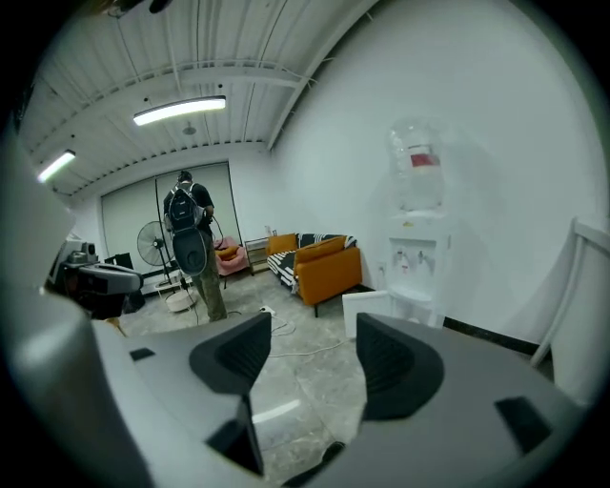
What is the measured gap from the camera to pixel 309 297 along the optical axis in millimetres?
1223

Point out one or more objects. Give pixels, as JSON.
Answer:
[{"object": "backpack", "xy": [191, 248]}]

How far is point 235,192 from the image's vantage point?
9.550 ft

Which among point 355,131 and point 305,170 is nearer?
point 355,131

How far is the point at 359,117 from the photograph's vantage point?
1.00 meters

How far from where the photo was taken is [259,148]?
3042mm

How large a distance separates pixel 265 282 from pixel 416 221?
230.5 centimetres

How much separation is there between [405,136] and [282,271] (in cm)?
165.9

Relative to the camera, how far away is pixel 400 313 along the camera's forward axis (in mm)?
763

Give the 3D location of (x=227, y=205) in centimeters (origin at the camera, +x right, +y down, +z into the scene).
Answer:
(-188.6, -88.4, 299.6)

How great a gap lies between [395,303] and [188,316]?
2.32 metres

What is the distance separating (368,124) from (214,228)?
3319mm

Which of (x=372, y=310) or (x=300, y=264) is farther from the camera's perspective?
(x=300, y=264)

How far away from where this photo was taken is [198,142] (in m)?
2.25

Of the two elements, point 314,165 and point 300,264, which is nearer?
point 300,264

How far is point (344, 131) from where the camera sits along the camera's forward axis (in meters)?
1.20

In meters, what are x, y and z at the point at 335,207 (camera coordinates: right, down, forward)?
(0.306, -0.431, 1.657)

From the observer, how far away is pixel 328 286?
1306 mm
